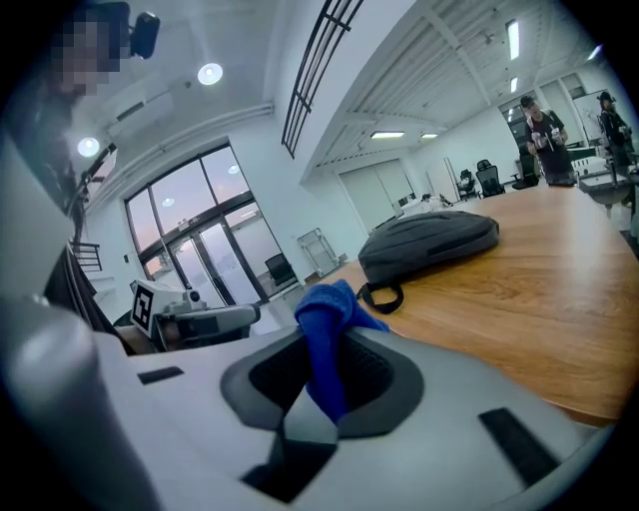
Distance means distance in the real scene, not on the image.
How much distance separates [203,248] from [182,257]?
2.076 ft

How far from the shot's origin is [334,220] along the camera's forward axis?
162.47 inches

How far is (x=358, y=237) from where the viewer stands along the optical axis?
170.48 inches

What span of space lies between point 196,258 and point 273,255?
6.535 ft

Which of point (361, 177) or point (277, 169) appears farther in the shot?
point (361, 177)

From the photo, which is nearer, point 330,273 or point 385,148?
point 330,273

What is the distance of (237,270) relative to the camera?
3.506 m

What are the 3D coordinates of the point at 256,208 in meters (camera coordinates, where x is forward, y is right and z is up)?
(3.760, -1.704, 1.137)

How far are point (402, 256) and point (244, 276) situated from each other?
388.6 cm

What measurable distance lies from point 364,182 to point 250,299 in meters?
5.058

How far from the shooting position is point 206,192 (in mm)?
3250

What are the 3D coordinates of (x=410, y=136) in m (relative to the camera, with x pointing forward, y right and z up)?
(3.974, 3.108, 3.934)

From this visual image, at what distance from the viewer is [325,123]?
75.77 inches

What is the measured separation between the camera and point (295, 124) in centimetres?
276.1

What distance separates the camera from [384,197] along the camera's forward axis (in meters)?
5.063

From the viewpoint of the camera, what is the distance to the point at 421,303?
29.7 cm

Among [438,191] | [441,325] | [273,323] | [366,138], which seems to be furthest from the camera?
[438,191]

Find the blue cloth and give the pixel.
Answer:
[325, 329]
